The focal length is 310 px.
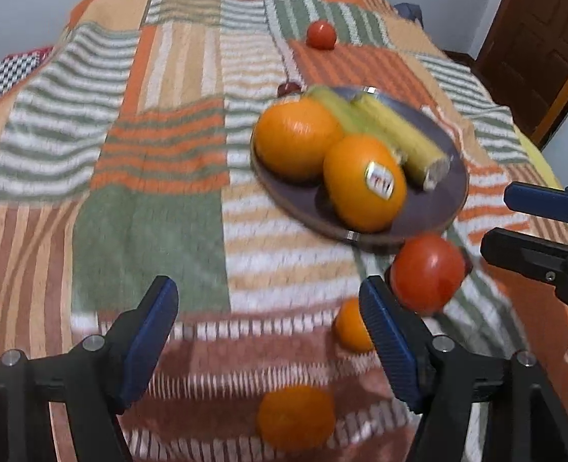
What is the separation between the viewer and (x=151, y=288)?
0.327 feet

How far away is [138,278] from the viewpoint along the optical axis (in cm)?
17.4

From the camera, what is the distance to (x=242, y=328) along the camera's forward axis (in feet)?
0.577

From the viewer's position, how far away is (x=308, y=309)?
0.620 ft

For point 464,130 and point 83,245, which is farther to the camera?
point 464,130

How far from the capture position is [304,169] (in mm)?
222

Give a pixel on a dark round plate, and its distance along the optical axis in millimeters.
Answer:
(442, 203), 233 millimeters

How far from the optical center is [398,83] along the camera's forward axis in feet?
1.152

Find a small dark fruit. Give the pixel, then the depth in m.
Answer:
(287, 90), 0.298 m

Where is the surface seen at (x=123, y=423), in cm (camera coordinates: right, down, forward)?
(-8.6, 11.0, 13.2)

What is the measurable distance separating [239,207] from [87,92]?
23.7cm

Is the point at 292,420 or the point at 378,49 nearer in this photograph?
the point at 292,420

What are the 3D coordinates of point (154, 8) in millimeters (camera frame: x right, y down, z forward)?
(-200, -340, 360)

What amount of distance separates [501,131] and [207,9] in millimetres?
482

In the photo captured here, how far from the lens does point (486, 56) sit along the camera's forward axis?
1603 millimetres

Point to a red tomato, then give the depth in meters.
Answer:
[426,274], 0.171 meters

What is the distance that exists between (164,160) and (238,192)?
0.078 meters

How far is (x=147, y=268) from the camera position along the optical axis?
18.2 centimetres

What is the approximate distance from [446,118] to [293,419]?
0.362 metres

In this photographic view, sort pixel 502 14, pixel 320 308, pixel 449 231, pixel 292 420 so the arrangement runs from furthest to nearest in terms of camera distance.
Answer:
pixel 502 14 → pixel 449 231 → pixel 320 308 → pixel 292 420
